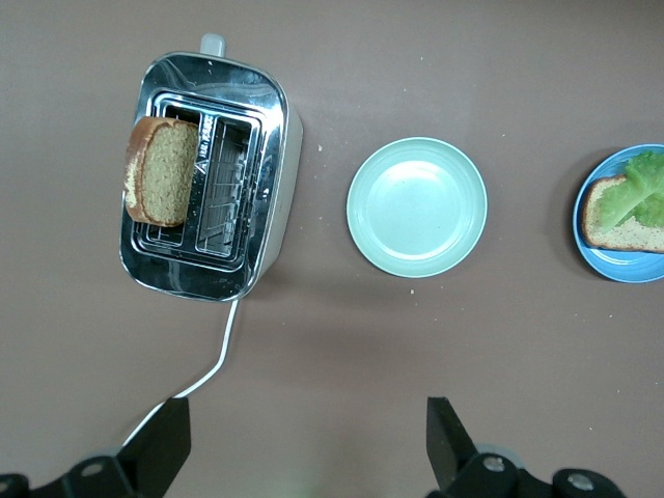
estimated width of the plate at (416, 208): 8 inches.
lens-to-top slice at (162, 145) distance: 15 inches.
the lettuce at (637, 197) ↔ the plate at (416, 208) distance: 12 inches.
